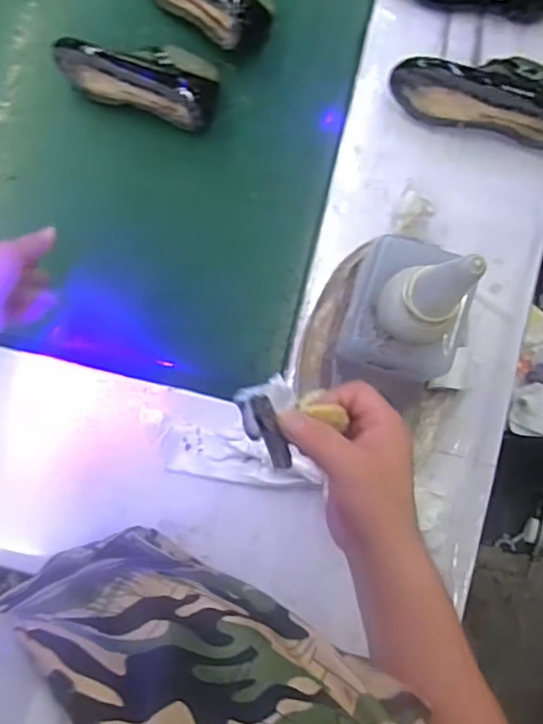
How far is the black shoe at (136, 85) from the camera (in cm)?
71.1
